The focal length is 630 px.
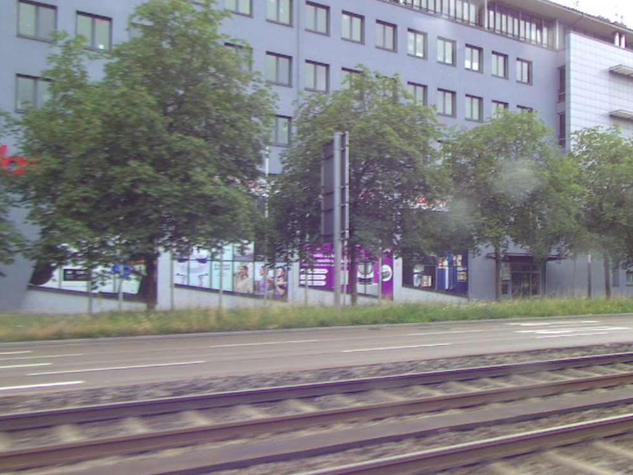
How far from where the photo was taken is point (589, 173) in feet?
111

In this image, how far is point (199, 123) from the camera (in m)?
22.6

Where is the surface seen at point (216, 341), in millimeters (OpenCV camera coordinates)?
(-2373, 2383, 14968)

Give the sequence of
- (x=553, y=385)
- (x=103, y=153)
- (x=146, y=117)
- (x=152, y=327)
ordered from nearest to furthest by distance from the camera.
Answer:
(x=553, y=385) < (x=152, y=327) < (x=146, y=117) < (x=103, y=153)

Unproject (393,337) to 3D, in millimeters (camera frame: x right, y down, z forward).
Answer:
(1796, 2226, 14428)

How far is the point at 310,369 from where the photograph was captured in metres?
8.85

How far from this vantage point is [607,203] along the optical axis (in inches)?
1286

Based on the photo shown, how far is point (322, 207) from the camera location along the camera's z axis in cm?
2394

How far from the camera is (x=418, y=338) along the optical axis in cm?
1394

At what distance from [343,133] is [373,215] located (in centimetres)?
443

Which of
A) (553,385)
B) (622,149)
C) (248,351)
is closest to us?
(553,385)

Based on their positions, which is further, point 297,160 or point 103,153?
point 297,160

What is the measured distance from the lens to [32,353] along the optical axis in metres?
13.2

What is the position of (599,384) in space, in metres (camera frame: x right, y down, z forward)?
(3.39, 1.69, 7.37)

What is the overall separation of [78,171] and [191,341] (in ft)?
26.6

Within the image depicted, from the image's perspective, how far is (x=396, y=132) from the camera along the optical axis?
24.3 m

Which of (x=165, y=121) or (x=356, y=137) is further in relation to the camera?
(x=356, y=137)

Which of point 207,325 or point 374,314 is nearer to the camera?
point 207,325

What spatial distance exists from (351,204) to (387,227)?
415cm

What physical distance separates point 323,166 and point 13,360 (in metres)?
14.5

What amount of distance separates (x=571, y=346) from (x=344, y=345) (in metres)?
4.64

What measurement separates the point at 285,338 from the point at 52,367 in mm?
6069

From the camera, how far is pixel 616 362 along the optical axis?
10.1 m
